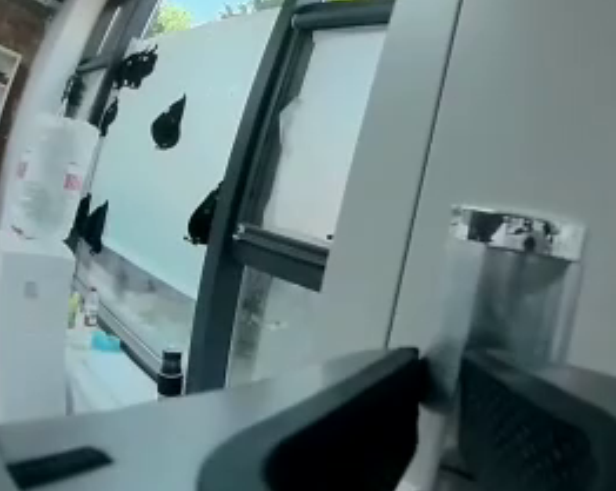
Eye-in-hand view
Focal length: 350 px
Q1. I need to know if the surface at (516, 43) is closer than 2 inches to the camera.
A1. nope

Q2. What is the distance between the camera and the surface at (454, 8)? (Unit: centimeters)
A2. Approximately 11 centimeters.

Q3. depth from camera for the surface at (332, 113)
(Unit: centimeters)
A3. The camera is 110 centimeters from the surface at (332, 113).

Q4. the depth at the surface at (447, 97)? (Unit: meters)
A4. The surface at (447, 97) sits about 0.11 meters away.

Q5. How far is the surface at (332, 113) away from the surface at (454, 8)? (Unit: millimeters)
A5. 1044 millimeters or so.

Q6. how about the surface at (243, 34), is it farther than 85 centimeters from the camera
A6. yep

